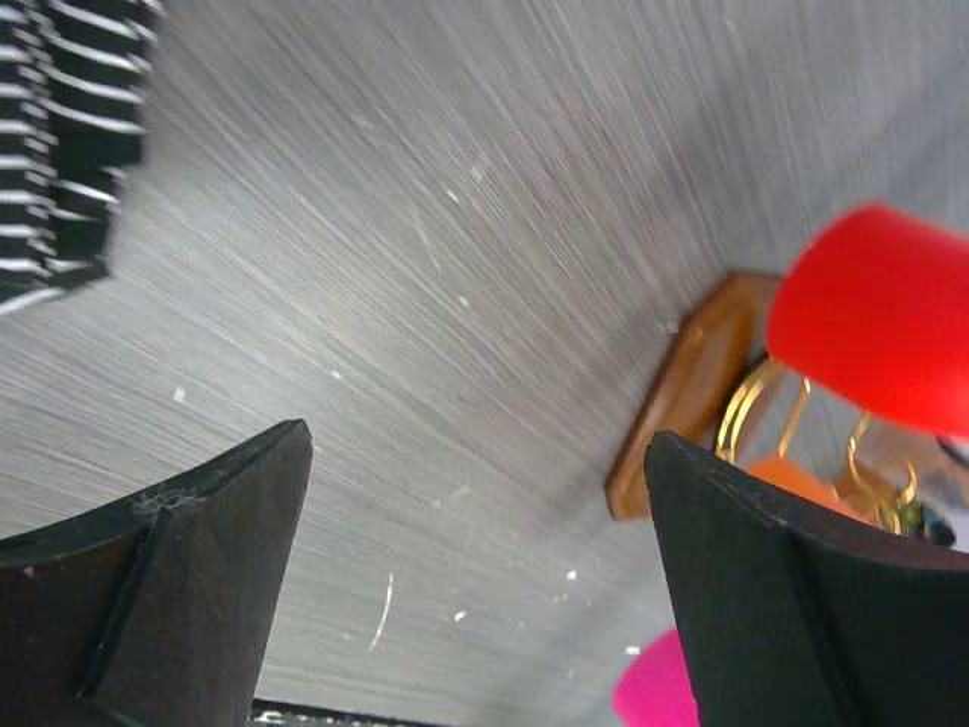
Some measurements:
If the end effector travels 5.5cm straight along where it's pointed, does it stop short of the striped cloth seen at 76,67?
Yep
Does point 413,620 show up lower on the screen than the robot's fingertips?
Yep.
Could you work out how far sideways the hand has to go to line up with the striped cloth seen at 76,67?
11.8cm to the left.
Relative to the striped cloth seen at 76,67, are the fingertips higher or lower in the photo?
Lower.
